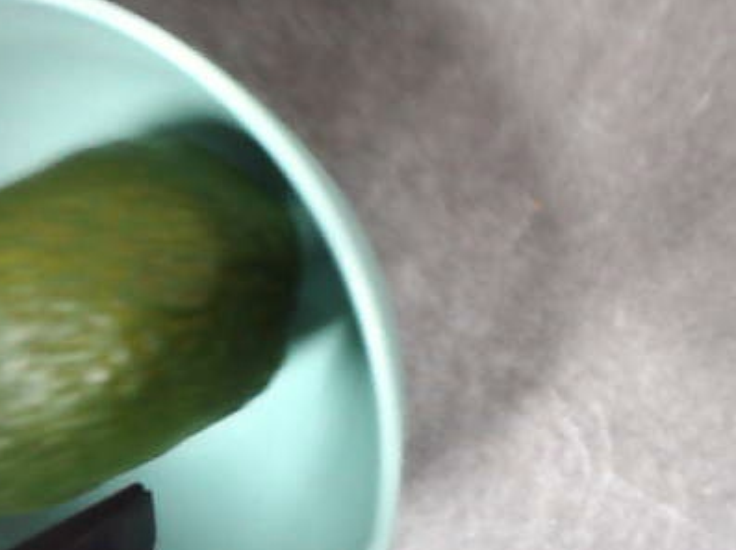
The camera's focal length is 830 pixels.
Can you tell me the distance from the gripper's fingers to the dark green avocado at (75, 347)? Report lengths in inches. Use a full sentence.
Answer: Right now, the dark green avocado at (75, 347) is 2.4 in from the gripper tips.
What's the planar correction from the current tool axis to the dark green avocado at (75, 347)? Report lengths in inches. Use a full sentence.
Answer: The sideways and vertical offset from the gripper's axis to the dark green avocado at (75, 347) is 2.2 in to the left and 0.9 in up.
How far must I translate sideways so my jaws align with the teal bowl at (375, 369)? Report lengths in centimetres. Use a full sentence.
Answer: The lateral move that lines the hand up with the teal bowl at (375, 369) is 1.2 cm to the left.
